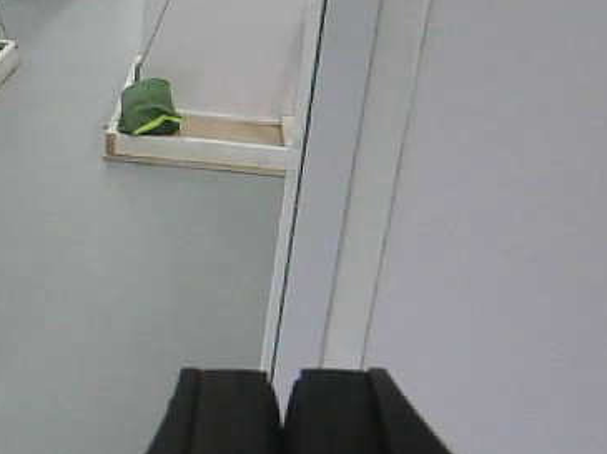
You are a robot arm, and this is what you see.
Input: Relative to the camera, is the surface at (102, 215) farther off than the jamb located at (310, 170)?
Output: yes
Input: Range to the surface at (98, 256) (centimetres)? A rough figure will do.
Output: ~206 cm
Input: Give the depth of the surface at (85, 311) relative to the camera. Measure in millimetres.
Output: ~1848 mm
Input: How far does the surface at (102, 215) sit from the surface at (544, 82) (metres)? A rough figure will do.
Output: ~1.87 m
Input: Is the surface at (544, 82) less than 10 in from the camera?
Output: no
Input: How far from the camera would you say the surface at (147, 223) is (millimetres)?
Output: ~2252 mm
